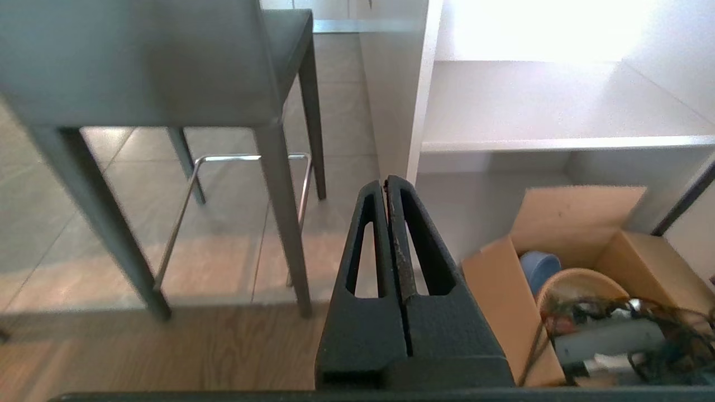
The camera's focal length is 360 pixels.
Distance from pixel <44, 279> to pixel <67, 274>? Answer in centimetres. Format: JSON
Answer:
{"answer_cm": 5.5}
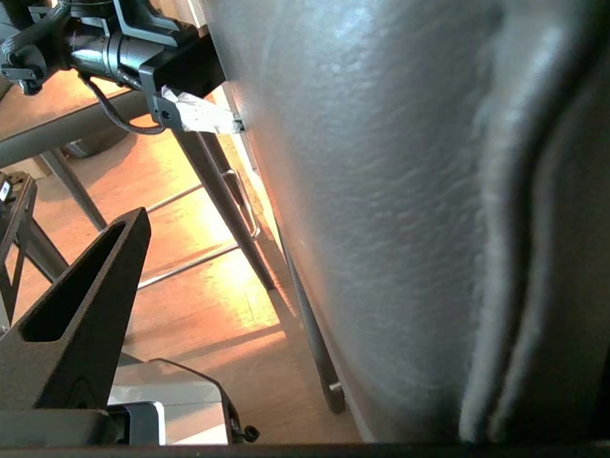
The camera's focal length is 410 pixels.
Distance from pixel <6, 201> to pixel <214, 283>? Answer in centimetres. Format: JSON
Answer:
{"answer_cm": 65.6}
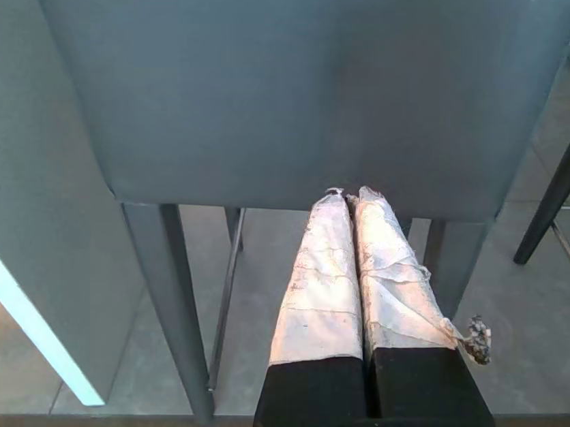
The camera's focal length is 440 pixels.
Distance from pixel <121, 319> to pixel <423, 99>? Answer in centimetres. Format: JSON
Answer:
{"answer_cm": 79.2}
